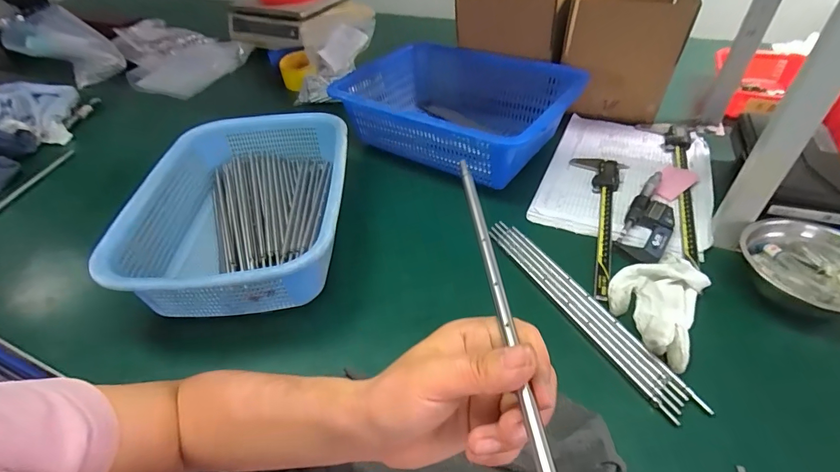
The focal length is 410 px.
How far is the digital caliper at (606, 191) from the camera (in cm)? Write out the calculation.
Edges: (618, 162), (595, 298)
Actual size: about 18.2 cm
Apparent size = sqrt((618 - 595)^2 + (298 - 162)^2) = 138 px
Depth = focal length * actual size / apparent size = 410 * 18.2 / 138 = 54.1 cm
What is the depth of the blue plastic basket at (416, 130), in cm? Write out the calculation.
Edges: (326, 90), (557, 128)
Actual size: about 39.2 cm
Apparent size = sqrt((557 - 326)^2 + (128 - 90)^2) = 234 px
Depth = focal length * actual size / apparent size = 410 * 39.2 / 234 = 68.7 cm
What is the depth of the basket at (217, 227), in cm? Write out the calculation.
Edges: (90, 255), (332, 253)
Actual size: about 31.0 cm
Apparent size = sqrt((332 - 90)^2 + (255 - 253)^2) = 242 px
Depth = focal length * actual size / apparent size = 410 * 31.0 / 242 = 52.5 cm
